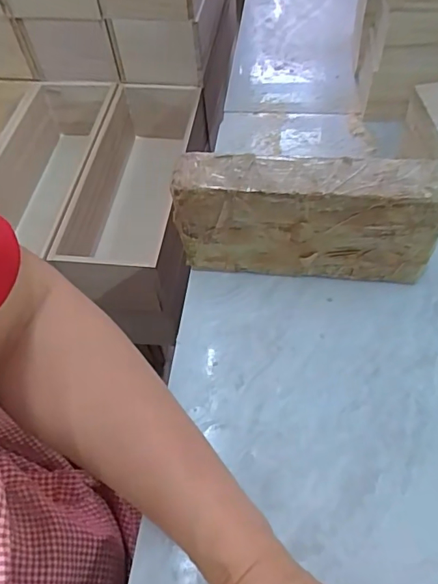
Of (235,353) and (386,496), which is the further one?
(235,353)

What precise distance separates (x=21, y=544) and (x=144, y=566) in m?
0.087

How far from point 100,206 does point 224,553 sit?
1.674 feet

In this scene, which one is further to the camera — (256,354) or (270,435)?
(256,354)

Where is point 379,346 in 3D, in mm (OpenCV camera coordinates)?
(132, 45, 388)

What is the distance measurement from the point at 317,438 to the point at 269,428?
0.036m

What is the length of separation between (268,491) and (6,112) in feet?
2.413

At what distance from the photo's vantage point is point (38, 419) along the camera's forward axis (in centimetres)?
28.4

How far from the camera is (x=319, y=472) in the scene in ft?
1.091

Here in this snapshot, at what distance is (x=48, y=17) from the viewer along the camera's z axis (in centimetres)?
68.1

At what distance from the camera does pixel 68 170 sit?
0.820m

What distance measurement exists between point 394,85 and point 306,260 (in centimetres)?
25.4

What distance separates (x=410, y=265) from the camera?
396mm

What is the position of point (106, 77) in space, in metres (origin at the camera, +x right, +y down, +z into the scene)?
(-0.166, -0.317, 0.737)

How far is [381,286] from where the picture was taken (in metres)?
0.420

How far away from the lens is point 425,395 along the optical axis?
1.179ft

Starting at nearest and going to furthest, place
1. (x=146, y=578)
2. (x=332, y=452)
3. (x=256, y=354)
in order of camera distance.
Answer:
(x=146, y=578) → (x=332, y=452) → (x=256, y=354)

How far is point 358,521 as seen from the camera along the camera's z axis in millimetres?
310

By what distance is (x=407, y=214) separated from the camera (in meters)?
0.352

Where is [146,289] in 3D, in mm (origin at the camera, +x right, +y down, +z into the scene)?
(-89, -2, 595)

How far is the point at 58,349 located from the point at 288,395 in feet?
0.582

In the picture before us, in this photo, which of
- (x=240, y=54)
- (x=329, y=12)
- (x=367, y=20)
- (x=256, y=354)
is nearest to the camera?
(x=256, y=354)

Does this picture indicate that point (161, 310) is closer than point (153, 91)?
Yes
